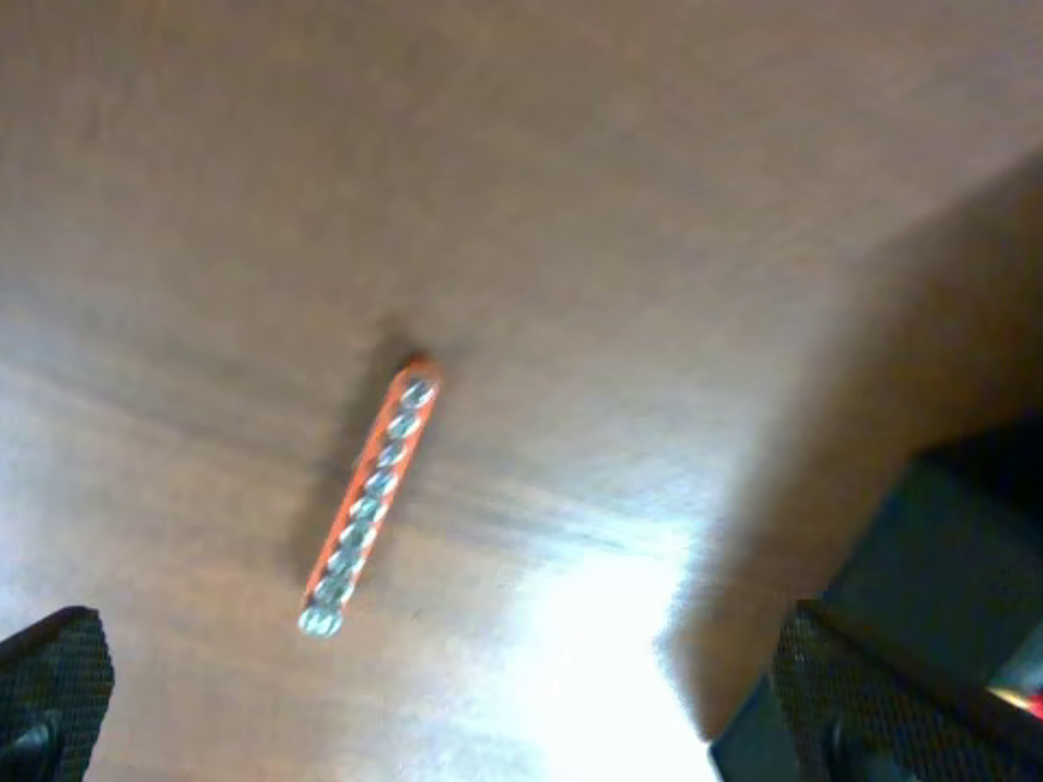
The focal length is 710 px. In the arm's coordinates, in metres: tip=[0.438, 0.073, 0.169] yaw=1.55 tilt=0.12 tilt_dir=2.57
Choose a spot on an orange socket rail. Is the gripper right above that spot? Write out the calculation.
Orange socket rail: at (413, 389)
Going straight down, the gripper lands at: (416, 315)
Offset right in the picture ≈ -0.001 m
Offset up in the picture ≈ -0.025 m
Picture right, in the arm's axes = (cos(yaw), sin(yaw)) = (cos(1.55), sin(1.55)) = (0.021, 1.000)
Picture up, in the arm's axes = (-sin(yaw), cos(yaw)) = (-1.000, 0.021)
Move = offset right × picture right + offset up × picture up = -0.001 × (0.021, 1.000) + (-0.025) × (-1.000, 0.021) = (0.025, -0.002) m
New position = tip + move = (0.438, 0.073) + (0.025, -0.002) = (0.463, 0.071) m
Length of the move = √(0.025² + (-0.002)²) = 0.025 m
Lined up (within 0.02 m)? 0.025 ≥ 0.02, so no
